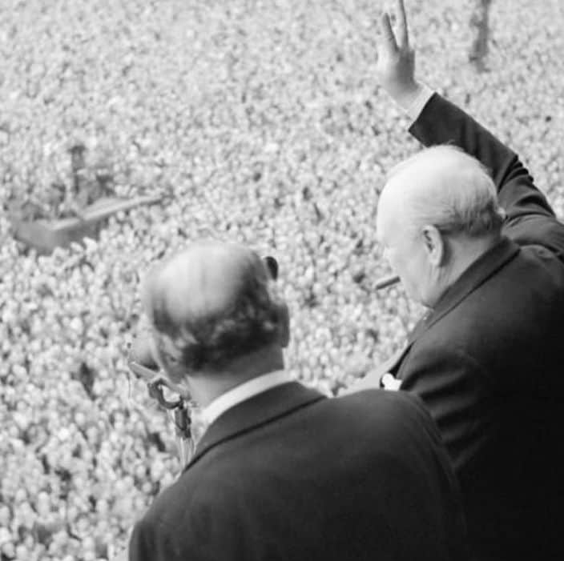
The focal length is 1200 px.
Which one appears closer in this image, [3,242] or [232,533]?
[232,533]

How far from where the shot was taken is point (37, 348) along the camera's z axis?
3.40 m

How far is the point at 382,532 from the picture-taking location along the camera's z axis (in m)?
1.28

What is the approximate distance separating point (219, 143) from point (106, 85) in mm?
520

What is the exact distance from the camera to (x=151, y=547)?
117 cm

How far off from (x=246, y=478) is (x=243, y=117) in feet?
10.3

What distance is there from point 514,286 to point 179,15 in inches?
104

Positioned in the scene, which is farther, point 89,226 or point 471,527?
point 89,226

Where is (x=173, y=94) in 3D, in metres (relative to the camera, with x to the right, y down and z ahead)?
(-0.36, -0.62, 4.00)

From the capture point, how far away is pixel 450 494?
134cm

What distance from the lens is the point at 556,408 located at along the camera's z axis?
1629 millimetres

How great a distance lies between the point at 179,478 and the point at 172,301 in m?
0.18

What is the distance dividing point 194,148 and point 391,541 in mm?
2883

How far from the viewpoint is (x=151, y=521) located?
117cm

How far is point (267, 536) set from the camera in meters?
1.20

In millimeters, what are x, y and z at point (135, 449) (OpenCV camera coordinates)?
(-430, 497, 3531)

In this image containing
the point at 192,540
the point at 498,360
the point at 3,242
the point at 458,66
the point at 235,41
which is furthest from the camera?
the point at 458,66

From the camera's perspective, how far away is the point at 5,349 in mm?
3314

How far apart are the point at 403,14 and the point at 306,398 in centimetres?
114

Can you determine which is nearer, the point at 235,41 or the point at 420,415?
the point at 420,415

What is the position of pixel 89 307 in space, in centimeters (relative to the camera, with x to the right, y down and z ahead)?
(-57, 8, 354)

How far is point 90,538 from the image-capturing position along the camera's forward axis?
3389mm

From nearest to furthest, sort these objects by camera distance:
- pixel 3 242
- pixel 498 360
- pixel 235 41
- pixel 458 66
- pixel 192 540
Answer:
pixel 192 540
pixel 498 360
pixel 3 242
pixel 235 41
pixel 458 66
